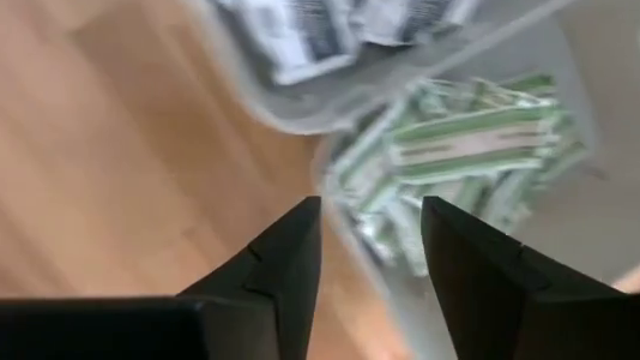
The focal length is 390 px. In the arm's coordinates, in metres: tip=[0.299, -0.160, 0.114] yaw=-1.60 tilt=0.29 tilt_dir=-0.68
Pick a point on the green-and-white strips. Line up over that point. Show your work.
Green-and-white strips: pixel (465, 156)
Going straight down, the gripper lands at: (321, 151)
Offset right in the picture: about 0.080 m
Offset up in the picture: about -0.002 m
Picture right, in the arm's axes = (cos(yaw), sin(yaw)) = (cos(-1.60), sin(-1.60)) = (-0.029, -1.000)
Picture up, in the arm's axes = (-sin(yaw), cos(yaw)) = (1.000, -0.029)
Move = offset right * picture right + offset up * picture up = 0.080 * (-0.029, -1.000) + (-0.002) * (1.000, -0.029) = (-0.004, -0.080) m
Target = tip + move = (0.299, -0.160) + (-0.004, -0.080) = (0.295, -0.240) m
Distance to move = sqrt((-0.004)^2 + (-0.080)^2) = 0.080 m
Lined up before moving (within 0.02 m)? 0.080 >= 0.02, so no
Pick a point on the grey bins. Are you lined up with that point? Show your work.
Grey bins: pixel (621, 72)
Going straight down, the gripper lands at: (321, 151)
Offset right in the picture: about 0.172 m
Offset up in the picture: about 0.046 m
Picture right, in the arm's axes = (cos(yaw), sin(yaw)) = (cos(-1.60), sin(-1.60)) = (-0.029, -1.000)
Picture up, in the arm's axes = (-sin(yaw), cos(yaw)) = (1.000, -0.029)
Move = offset right * picture right + offset up * picture up = 0.172 * (-0.029, -1.000) + 0.046 * (1.000, -0.029) = (0.041, -0.173) m
Target = tip + move = (0.299, -0.160) + (0.041, -0.173) = (0.340, -0.333) m
Distance to move = sqrt(0.041^2 + (-0.173)^2) = 0.178 m
Lined up (within 0.02 m)? 0.178 >= 0.02, so no
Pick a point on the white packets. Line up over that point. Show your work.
White packets: pixel (322, 0)
Going straight down, the gripper lands at: (321, 151)
Offset right in the picture: about 0.001 m
Offset up in the picture: about 0.082 m
Picture right, in the arm's axes = (cos(yaw), sin(yaw)) = (cos(-1.60), sin(-1.60)) = (-0.029, -1.000)
Picture up, in the arm's axes = (-sin(yaw), cos(yaw)) = (1.000, -0.029)
Move = offset right * picture right + offset up * picture up = 0.001 * (-0.029, -1.000) + 0.082 * (1.000, -0.029) = (0.082, -0.003) m
Target = tip + move = (0.299, -0.160) + (0.082, -0.003) = (0.381, -0.163) m
Distance to move = sqrt(0.082^2 + (-0.003)^2) = 0.082 m
Lined up before moving (within 0.02 m)? 0.082 >= 0.02, so no
